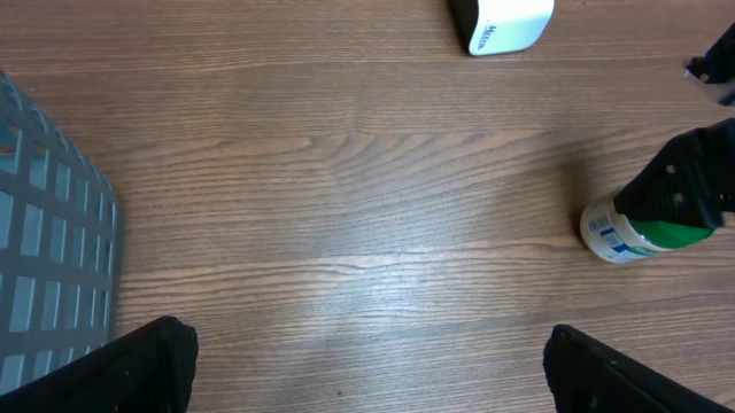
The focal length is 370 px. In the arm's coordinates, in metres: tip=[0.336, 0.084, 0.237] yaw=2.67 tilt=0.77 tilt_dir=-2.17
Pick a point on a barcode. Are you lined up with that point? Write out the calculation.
Barcode: pixel (601, 224)
Where the gripper would land if it went straight down: (331, 328)
Offset right in the image ≈ 0.246 m
Offset up in the image ≈ 0.095 m
Image right, in the arm's axes = (cos(yaw), sin(yaw)) = (cos(2.67), sin(2.67)) = (-0.891, 0.454)
Image up, in the arm's axes = (-sin(yaw), cos(yaw)) = (-0.454, -0.891)
Move = offset right · image right + offset up · image up = 0.246 · (-0.891, 0.454) + 0.095 · (-0.454, -0.891) = (-0.262, 0.027) m
Target = tip + move = (0.336, 0.084) + (-0.262, 0.027) = (0.074, 0.111) m
Length of the move = √((-0.262)² + 0.027²) = 0.263 m
Lined up (within 0.02 m)? 0.263 ≥ 0.02, so no
